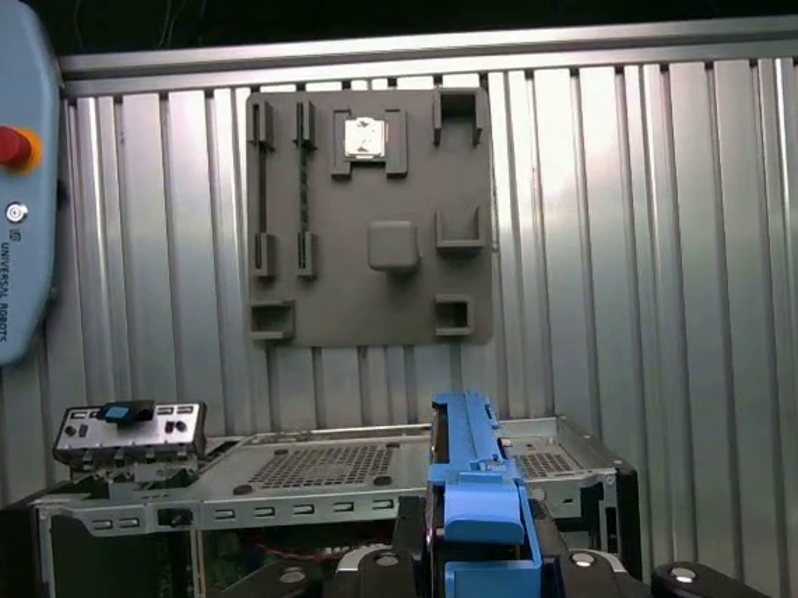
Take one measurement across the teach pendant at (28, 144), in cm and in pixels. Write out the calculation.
True size ~ 27.8 cm
Edges: (28, 6), (28, 348)
Size in the image = 348 - 6 = 342 px
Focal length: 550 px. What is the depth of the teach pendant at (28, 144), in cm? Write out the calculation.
Distance from the camera = focal length * true size / size in the image = 550 * 27.8 / 342 = 44.7 cm
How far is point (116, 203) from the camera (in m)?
0.477
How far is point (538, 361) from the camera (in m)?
0.483
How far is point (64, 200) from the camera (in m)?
0.474
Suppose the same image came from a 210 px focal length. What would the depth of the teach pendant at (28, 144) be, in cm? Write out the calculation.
Distance from the camera = focal length * true size / size in the image = 210 * 27.8 / 342 = 17.1 cm
